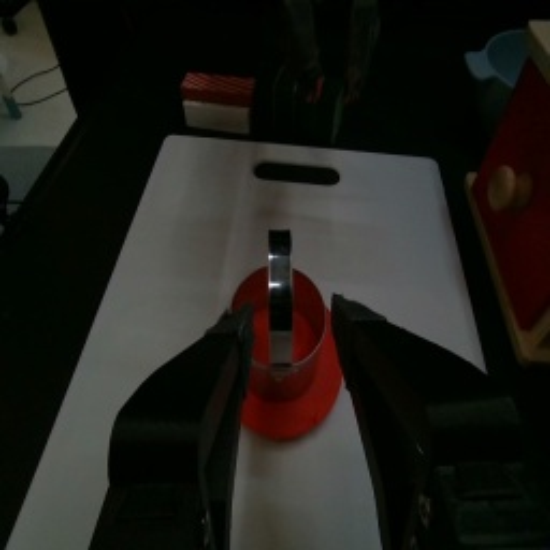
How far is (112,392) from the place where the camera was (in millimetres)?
235

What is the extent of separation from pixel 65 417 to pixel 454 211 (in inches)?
14.03

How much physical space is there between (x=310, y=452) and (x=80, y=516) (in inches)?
5.51

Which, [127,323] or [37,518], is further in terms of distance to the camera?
[127,323]

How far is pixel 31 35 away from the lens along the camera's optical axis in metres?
2.084

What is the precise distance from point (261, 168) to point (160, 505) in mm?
316

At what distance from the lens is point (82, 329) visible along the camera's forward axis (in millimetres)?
261

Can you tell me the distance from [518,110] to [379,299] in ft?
0.512

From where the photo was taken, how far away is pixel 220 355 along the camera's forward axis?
0.097 m

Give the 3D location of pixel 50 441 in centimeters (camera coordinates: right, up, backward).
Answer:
(-14.5, -8.1, -21.7)

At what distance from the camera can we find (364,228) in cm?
31.7

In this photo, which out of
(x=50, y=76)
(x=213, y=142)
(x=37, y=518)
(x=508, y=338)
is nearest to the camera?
(x=37, y=518)

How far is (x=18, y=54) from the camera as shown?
6.393ft

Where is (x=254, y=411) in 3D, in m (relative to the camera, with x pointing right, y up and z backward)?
(-0.012, -0.065, -0.213)

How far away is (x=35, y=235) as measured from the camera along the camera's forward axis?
31.2 cm

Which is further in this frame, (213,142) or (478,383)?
(213,142)

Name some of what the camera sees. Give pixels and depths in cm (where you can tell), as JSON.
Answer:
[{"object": "cutter", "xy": [286, 344]}, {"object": "dough", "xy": [291, 404], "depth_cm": 21.4}]

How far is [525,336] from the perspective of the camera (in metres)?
0.246
